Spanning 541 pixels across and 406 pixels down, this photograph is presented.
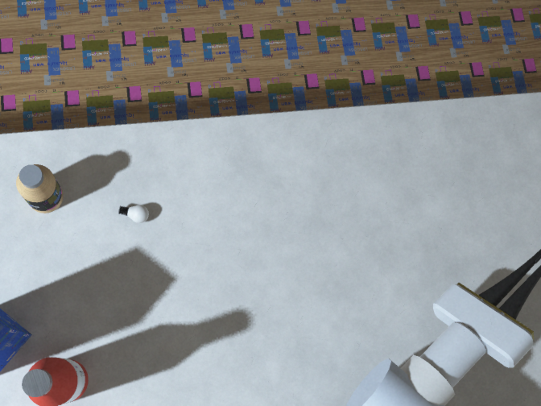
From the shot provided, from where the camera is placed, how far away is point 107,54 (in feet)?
6.754

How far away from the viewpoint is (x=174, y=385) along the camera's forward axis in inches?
38.82

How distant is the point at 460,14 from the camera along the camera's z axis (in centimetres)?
226.3

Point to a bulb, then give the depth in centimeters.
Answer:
(135, 213), 101.2 centimeters

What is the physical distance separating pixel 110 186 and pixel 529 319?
2.245 ft

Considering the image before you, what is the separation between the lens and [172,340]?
39.40 inches

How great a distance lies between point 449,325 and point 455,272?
150mm

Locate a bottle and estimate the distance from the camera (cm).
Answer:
(55, 381), 78.0 cm

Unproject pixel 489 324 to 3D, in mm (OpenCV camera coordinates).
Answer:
(295, 164, 933)

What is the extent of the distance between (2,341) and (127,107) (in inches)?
49.76

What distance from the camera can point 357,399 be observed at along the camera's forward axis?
918mm

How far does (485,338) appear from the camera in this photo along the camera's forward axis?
92.3 centimetres

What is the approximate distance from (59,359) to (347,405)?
38.8cm

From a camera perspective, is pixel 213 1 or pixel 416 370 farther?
pixel 213 1

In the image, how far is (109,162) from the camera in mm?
1052

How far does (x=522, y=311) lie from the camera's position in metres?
1.087

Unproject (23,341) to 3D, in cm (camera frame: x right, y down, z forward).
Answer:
(-34.8, 19.6, 95.7)
